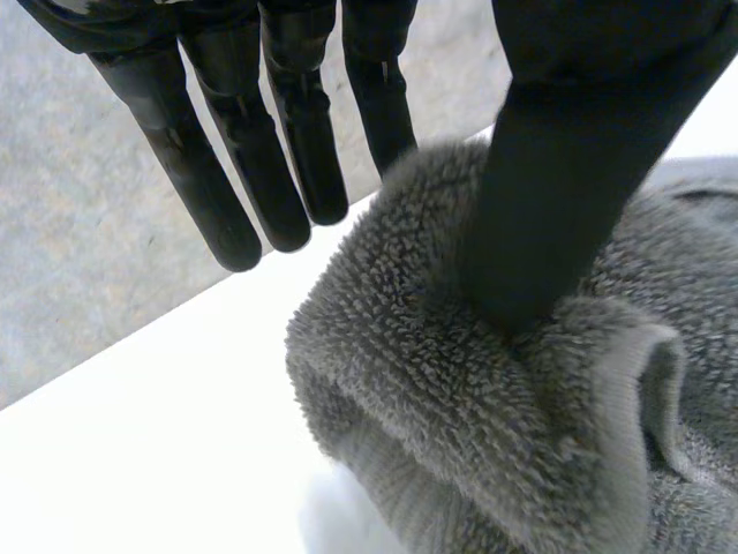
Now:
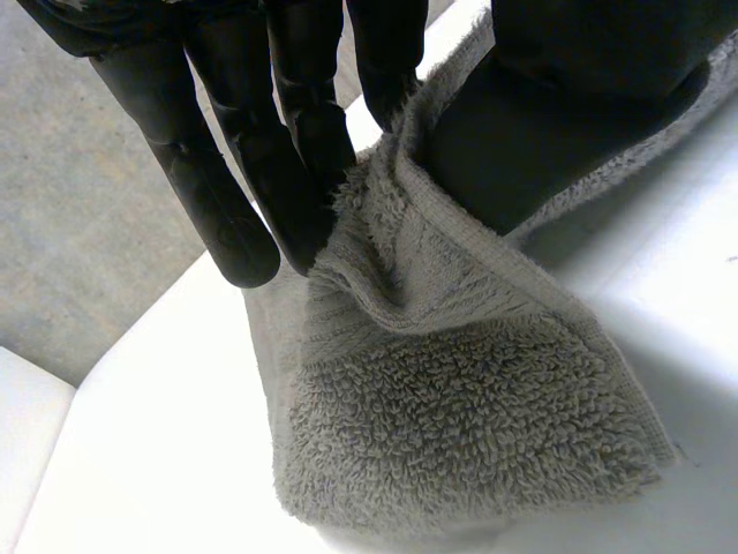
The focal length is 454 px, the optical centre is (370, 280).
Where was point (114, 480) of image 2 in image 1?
out of view
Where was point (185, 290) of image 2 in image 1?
[87, 378]
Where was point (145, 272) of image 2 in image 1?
[54, 349]
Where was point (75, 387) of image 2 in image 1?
out of view
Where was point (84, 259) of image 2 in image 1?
out of view
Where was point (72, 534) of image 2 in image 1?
out of view
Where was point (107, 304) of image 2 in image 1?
[4, 372]
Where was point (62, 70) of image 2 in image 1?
[31, 156]
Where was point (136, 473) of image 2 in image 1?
out of view
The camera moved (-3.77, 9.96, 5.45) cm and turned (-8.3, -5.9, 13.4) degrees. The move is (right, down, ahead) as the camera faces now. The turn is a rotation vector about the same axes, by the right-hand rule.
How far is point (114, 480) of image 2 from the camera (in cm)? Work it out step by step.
Match in image 1: out of view, so can't triangulate
Depth by eye ≈ 35.9 cm
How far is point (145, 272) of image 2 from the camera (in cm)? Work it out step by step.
Match in image 1: (54, 349)
Lens distortion: small
Corrected for the turn = (54, 349) rotated by (8.3, 5.9, -13.4) degrees = (139, 341)
Parallax in y = 341 − 272 = 69 px
Pixels from centre = 341 − 280 = 61 px
Depth = (focal length × move down − pixels from centre × move ahead) ÷ parallax = (454 × 9.96 − 61 × 5.45) ÷ 69 = (4521.84 − 332.45) ÷ 69 = 4189.39 ÷ 69 = 60.7 cm
